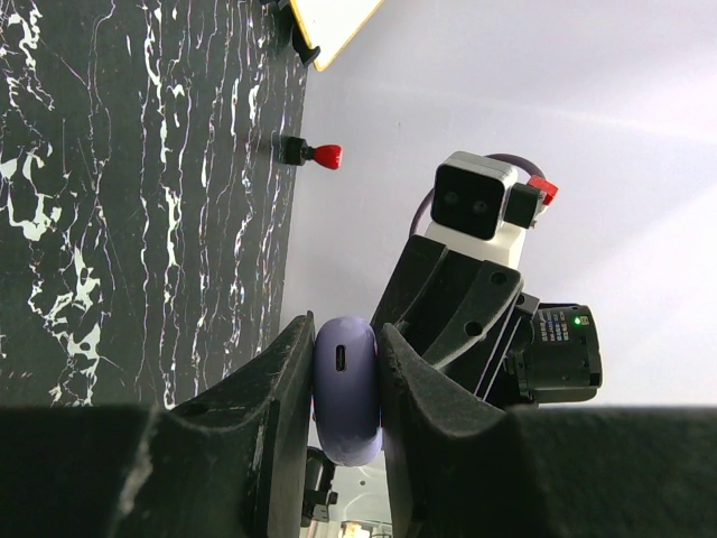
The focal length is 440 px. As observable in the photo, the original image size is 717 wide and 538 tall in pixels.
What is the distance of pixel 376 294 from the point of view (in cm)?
77.4

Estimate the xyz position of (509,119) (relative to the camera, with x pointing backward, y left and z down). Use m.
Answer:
(-0.693, -0.252, -0.242)

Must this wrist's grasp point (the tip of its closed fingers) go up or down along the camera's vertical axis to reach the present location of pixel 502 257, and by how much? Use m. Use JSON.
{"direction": "up", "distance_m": 0.028}

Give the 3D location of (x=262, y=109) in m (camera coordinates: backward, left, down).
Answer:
(-0.496, 0.099, -0.184)

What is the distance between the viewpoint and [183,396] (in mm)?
406

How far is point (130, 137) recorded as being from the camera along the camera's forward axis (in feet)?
0.866

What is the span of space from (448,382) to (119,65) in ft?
0.834

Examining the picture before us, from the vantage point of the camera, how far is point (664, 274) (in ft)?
2.323

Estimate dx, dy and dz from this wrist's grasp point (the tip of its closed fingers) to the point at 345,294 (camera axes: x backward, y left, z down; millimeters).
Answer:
(-634, 7, 21)

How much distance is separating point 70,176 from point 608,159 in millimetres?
731

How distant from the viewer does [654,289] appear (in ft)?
2.347

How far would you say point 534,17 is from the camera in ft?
2.169

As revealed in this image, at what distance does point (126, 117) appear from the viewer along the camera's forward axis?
0.844 ft

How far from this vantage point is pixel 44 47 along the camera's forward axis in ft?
0.632

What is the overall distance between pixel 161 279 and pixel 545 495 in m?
0.340

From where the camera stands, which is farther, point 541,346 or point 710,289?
point 710,289

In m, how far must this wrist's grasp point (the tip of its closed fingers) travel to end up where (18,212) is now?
0.159

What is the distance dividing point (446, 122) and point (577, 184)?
232 millimetres

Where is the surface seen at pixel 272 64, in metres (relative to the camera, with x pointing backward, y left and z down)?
(-0.507, 0.090, -0.241)

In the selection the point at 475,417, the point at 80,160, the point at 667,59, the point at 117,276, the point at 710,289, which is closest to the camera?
the point at 475,417

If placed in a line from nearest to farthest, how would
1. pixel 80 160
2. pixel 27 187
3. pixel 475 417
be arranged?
pixel 475 417 → pixel 27 187 → pixel 80 160

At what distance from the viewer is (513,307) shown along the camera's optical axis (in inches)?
9.10

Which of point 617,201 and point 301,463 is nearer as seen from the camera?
point 301,463

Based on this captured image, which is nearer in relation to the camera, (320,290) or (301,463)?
(301,463)

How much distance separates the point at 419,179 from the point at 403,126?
9.0cm

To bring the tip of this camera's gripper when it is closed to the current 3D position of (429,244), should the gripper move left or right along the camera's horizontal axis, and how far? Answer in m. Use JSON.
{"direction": "right", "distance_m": 0.046}

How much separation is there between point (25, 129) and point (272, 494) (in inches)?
7.87
